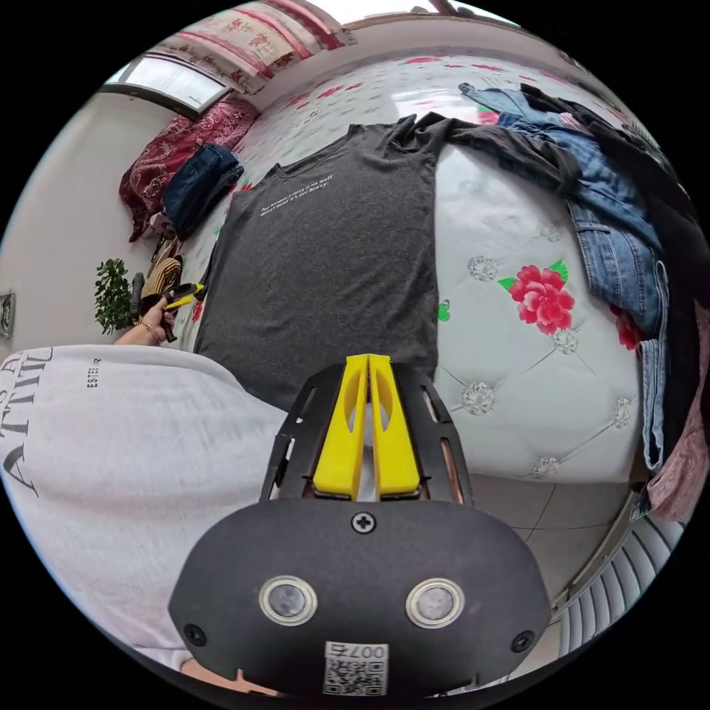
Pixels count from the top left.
Operator: is the point at x=509, y=245 nearer to camera compared to the point at x=183, y=275
(Y/N)
Robot: Y.
Operator: Which is further off, the point at x=467, y=229 or the point at x=322, y=205?
Robot: point at x=322, y=205
Operator: In this picture, how far from the camera is the point at x=491, y=279 (millimeters)? Leave out the unit.
Robot: 191
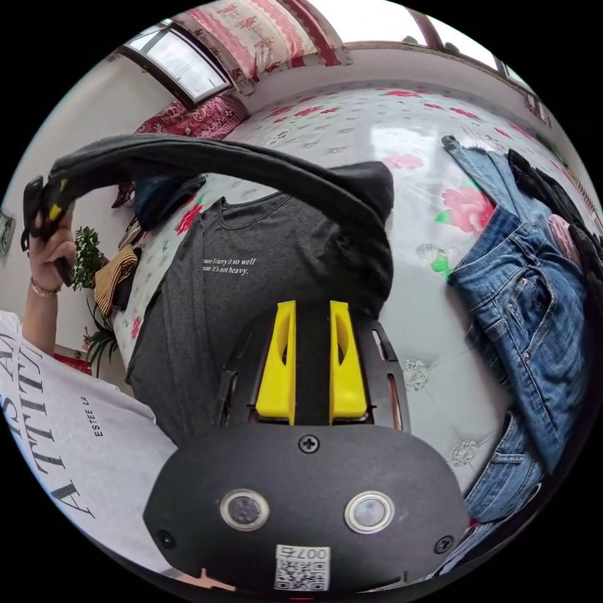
Operator: is the point at x=330, y=247 nearer to camera compared to the point at x=365, y=396
(Y/N)
Robot: N.
Operator: Which is further off, the point at x=201, y=365 or the point at x=394, y=225?
Robot: point at x=201, y=365
Operator: In this picture, how far from the camera is the point at x=207, y=324 (millimeters)? Leave out the unit.
Robot: 266
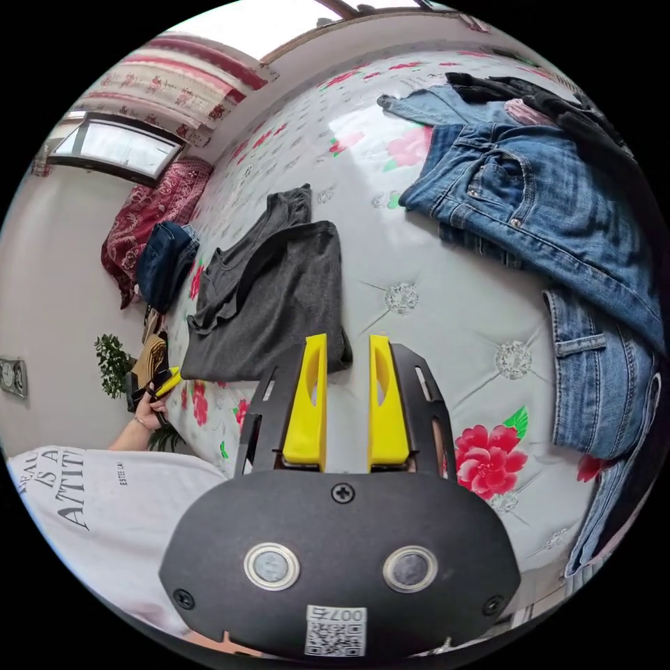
Operator: is the point at x=252, y=313 nearer to camera compared to the point at x=190, y=271
(Y/N)
Robot: Y.
Operator: Which is further off, the point at x=307, y=245 or the point at x=184, y=255?
Robot: point at x=184, y=255
Operator: In this picture, how far from the camera is the point at x=424, y=217 (millimeters)? Leave out the unit.
Robot: 180
